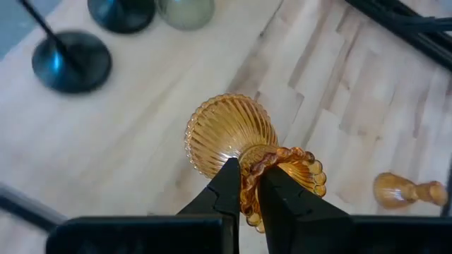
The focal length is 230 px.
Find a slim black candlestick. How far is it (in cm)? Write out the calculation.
Pixel: (71, 60)
Edges: (41, 80), (66, 31)
Size in the image = √((66 - 41)² + (80 - 31)²) = 55 px
True size ≈ 5.3 cm
Distance from the camera = focal length × true size / size in the image = 230 × 5.3 / 55 = 22.2 cm
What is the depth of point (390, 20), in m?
0.530
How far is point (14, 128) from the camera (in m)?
0.205
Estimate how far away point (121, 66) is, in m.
0.238
